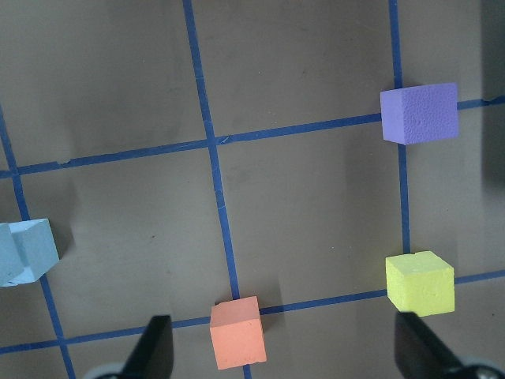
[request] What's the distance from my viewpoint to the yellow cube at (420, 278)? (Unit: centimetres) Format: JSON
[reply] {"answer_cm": 44}
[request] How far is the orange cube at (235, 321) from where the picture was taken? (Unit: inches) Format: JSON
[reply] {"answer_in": 17}
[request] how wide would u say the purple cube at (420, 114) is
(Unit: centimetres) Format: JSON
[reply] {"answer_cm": 8}
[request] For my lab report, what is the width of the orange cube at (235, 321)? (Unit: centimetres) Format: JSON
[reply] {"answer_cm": 6}
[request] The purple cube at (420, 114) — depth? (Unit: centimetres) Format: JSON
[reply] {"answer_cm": 39}
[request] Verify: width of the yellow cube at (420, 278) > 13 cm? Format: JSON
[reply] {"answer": false}
